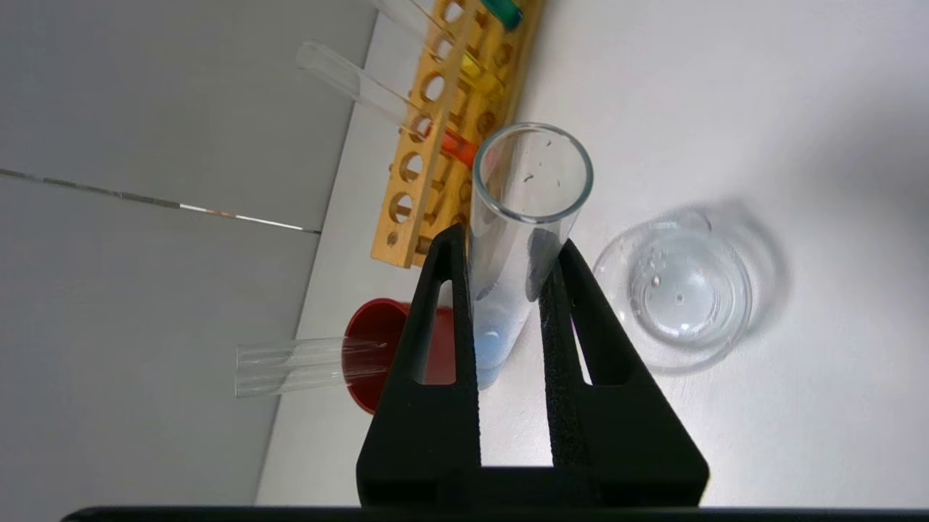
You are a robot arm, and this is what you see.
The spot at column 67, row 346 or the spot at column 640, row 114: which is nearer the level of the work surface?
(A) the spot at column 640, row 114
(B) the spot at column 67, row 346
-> A
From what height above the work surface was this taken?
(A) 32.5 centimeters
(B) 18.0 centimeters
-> A
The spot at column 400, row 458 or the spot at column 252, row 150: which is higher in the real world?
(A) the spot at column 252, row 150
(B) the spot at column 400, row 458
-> B
